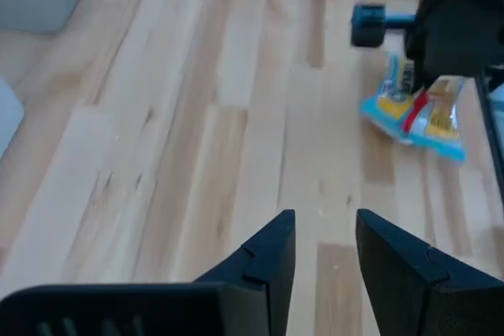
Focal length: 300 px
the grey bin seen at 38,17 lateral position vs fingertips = 28.9 cm to the left
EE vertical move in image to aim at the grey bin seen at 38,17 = Up
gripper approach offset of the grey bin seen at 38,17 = 26.0 cm
